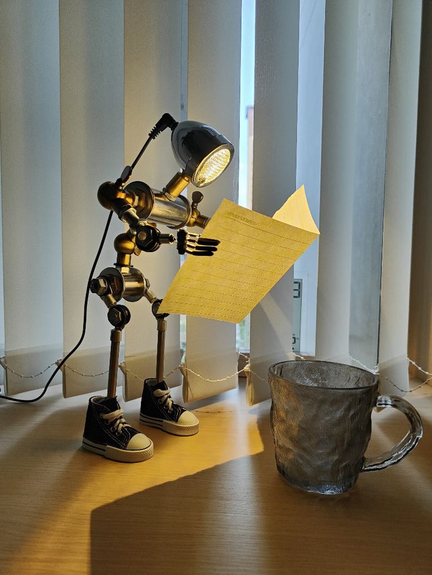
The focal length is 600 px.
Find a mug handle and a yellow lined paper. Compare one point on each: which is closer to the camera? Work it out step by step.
Mug handle: at (404, 442), depth ≈ 45.7 cm
Yellow lined paper: at (241, 259), depth ≈ 52.1 cm
Depths: 45.7 < 52.1
Answer: mug handle
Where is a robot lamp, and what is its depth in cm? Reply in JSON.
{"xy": [201, 152], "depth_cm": 52.8}
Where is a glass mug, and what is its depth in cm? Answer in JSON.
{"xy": [330, 424], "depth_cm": 45.0}
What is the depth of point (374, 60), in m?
0.69
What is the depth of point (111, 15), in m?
0.67
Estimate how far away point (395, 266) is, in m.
0.67
